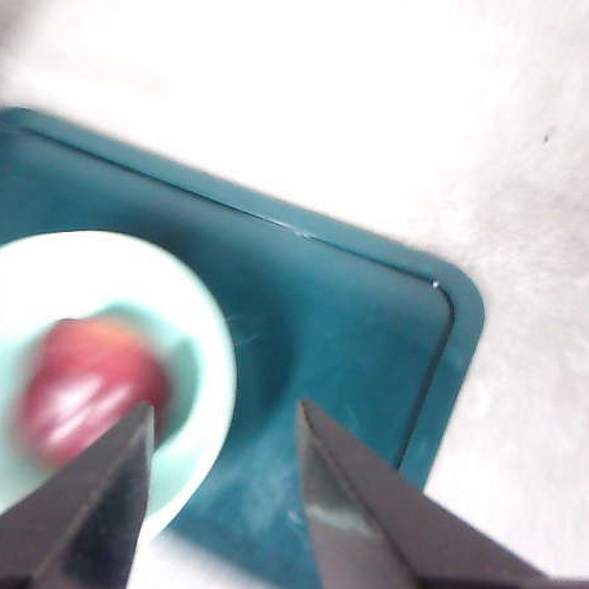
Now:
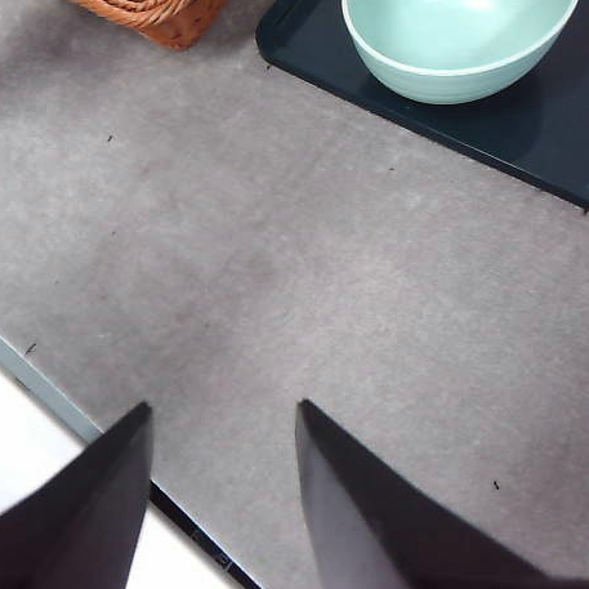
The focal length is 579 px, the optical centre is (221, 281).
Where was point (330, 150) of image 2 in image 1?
out of view
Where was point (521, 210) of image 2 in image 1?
out of view
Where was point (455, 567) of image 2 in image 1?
on the gripper
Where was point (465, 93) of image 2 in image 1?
hidden
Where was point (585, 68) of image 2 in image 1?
[278, 393]
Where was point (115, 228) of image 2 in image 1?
out of view
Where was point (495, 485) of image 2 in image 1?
out of view
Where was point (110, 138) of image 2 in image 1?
out of view
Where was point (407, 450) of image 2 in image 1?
out of view
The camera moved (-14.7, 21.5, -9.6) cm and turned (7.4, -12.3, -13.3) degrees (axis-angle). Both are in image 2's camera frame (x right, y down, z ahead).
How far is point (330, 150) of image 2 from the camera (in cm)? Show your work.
Same point in image 1: out of view, so can't triangulate
Depth: about 36.4 cm
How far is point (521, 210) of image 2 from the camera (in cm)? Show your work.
Same point in image 1: out of view, so can't triangulate
Depth: about 31.7 cm
